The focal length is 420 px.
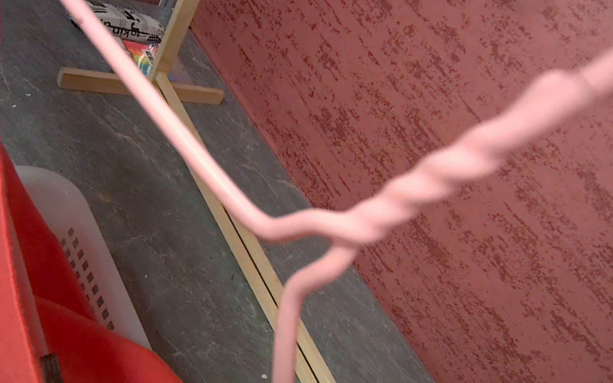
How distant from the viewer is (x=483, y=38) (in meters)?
0.577

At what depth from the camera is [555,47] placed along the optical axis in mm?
534

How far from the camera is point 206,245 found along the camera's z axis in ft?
1.749

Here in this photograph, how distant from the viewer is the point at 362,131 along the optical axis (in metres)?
0.691

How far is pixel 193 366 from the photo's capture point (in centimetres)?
41.6

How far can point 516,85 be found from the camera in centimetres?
55.8

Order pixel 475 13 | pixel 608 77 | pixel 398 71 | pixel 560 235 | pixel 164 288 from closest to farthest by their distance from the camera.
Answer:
pixel 608 77, pixel 164 288, pixel 560 235, pixel 475 13, pixel 398 71

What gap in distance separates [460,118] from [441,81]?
0.054 meters

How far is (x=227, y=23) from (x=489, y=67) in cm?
48.8

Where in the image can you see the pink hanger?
(447, 173)

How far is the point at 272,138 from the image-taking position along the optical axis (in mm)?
803

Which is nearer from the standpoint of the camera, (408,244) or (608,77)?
(608,77)

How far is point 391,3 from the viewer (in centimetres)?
64.5

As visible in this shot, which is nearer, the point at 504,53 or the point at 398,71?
the point at 504,53

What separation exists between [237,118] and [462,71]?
0.371m

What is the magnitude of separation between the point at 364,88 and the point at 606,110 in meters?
0.306

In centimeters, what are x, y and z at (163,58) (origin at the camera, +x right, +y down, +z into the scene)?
(-20.7, -17.4, 61.2)

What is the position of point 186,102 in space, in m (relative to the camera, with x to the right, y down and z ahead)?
(-0.200, -0.133, 0.699)
